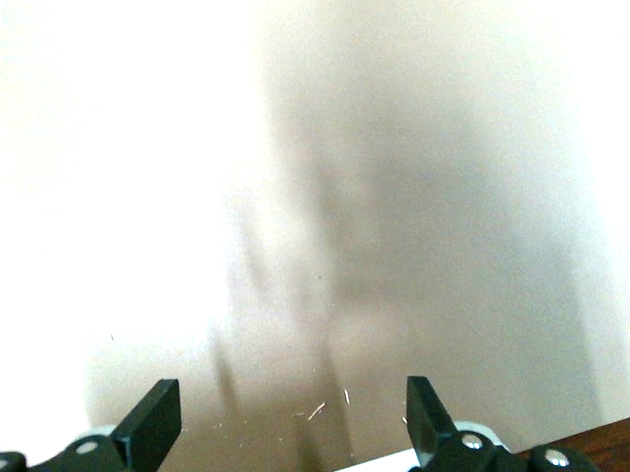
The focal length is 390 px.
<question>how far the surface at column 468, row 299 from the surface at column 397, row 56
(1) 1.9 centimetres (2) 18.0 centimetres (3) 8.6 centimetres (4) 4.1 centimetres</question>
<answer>(2)</answer>
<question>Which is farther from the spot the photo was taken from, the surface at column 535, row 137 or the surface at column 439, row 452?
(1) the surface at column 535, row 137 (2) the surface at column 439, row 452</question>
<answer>(1)</answer>
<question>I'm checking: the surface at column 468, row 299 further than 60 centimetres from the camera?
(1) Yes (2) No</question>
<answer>(2)</answer>
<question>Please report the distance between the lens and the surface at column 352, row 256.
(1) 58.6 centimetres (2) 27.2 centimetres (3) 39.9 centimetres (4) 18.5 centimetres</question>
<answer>(2)</answer>
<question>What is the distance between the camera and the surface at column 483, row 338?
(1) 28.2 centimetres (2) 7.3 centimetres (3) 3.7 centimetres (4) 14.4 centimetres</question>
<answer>(1)</answer>
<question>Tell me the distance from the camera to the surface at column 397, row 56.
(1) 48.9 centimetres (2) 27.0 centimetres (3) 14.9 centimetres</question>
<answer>(2)</answer>
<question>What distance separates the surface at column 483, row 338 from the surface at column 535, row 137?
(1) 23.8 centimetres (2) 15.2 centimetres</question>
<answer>(2)</answer>
